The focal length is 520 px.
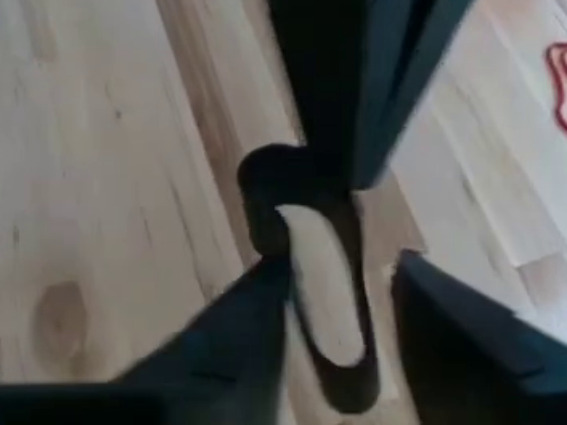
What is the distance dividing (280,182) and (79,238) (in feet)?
0.319

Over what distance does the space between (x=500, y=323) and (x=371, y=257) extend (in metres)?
0.149

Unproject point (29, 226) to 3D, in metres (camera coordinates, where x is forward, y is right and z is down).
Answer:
(0.178, -0.086, 0.005)

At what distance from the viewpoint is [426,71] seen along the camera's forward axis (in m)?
0.101

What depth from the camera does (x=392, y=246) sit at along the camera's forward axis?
0.228 m

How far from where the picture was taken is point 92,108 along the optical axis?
0.672 ft

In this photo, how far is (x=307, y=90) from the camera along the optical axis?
0.102 metres

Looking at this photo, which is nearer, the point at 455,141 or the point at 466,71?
the point at 455,141

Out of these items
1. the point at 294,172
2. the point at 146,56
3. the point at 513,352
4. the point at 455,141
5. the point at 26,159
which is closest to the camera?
the point at 513,352

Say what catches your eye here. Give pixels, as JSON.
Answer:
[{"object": "black rubber band", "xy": [320, 281]}]

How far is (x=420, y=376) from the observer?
8.8cm

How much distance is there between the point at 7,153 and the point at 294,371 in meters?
0.129

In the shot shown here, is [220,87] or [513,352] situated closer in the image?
[513,352]

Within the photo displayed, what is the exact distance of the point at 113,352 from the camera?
17.1 centimetres

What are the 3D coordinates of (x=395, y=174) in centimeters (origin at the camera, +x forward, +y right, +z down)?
(24.7, 5.4, -1.9)

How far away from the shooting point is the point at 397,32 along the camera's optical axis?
0.303ft

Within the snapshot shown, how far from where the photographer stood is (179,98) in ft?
0.727

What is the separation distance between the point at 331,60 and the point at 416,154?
0.173m
